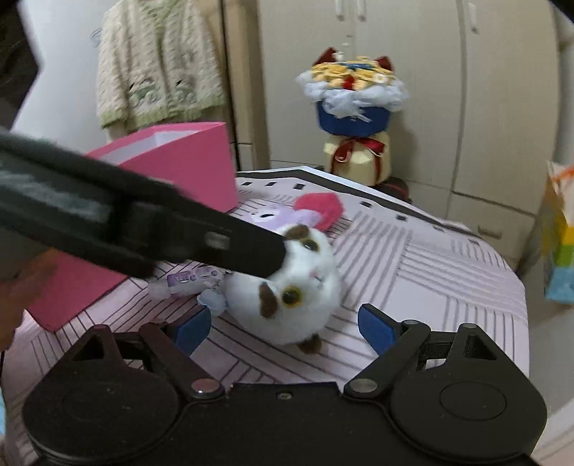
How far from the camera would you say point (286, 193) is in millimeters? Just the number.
387

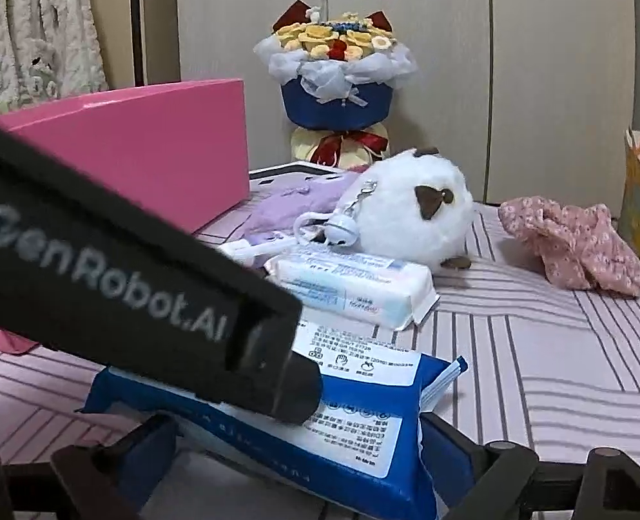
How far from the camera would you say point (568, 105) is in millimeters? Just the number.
922

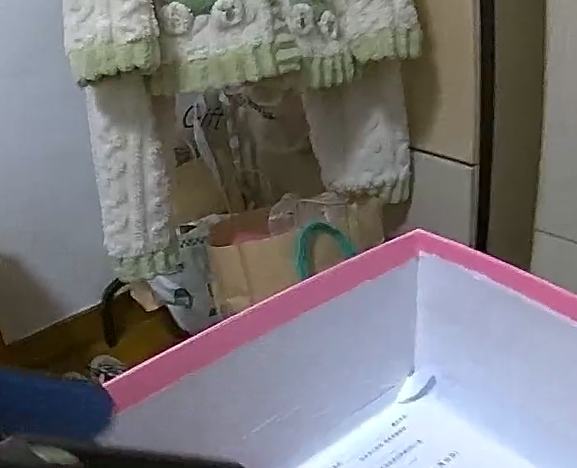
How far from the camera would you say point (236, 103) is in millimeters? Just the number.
1451

